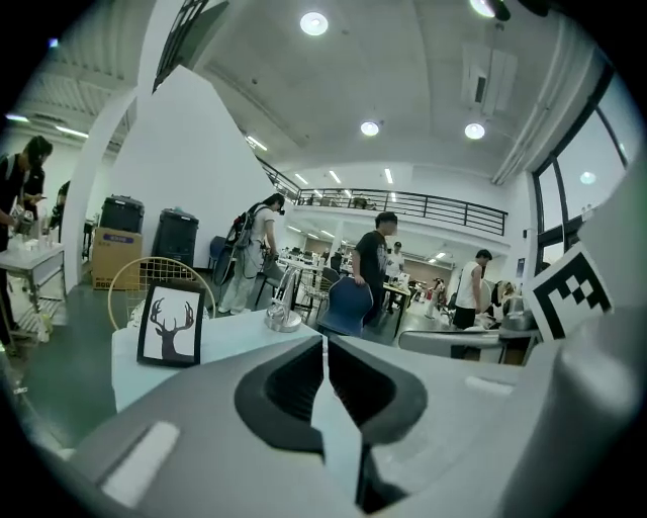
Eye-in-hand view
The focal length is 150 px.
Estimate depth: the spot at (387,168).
About 4.18 m.
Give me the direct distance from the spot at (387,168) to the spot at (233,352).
About 5.45 m.
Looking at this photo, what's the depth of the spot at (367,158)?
About 4.23 m.
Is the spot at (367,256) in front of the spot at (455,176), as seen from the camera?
Yes.
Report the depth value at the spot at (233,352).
About 0.34 m.
